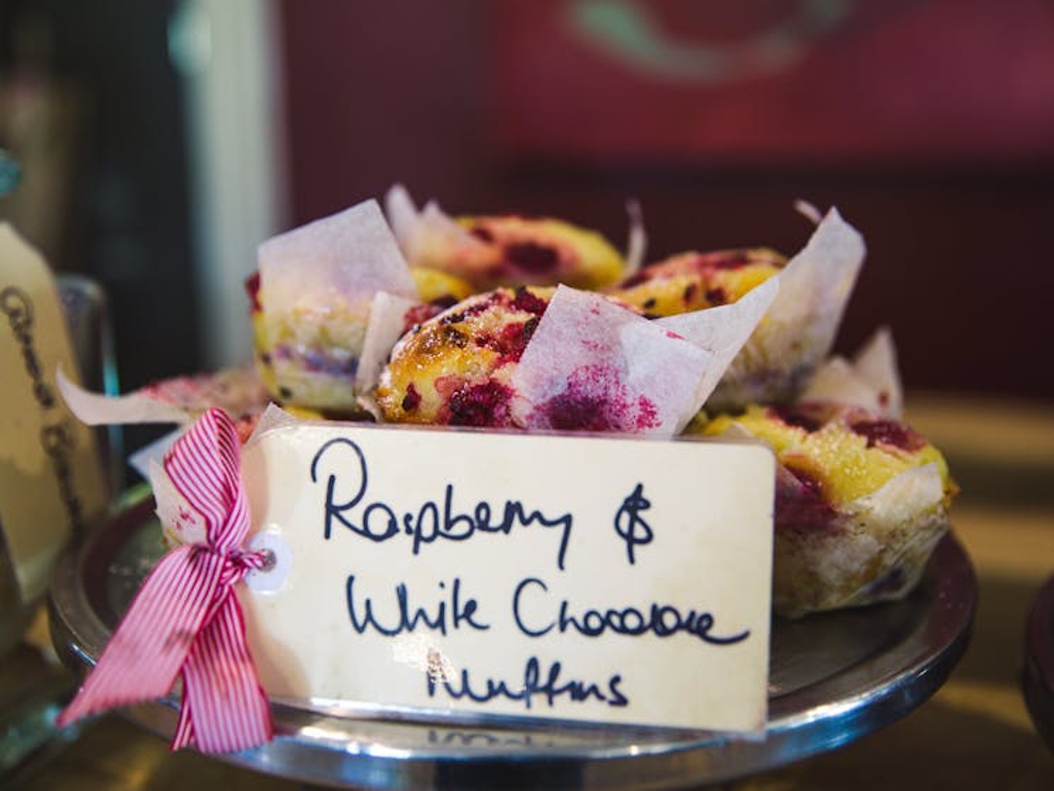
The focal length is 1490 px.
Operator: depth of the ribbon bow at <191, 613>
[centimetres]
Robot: 38.0 centimetres
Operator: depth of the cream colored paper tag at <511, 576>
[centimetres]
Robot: 38.1 centimetres
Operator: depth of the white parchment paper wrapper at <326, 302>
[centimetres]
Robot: 46.4 centimetres
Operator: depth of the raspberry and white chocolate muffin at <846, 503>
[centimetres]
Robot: 42.7 centimetres
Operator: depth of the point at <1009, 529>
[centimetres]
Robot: 58.8 centimetres
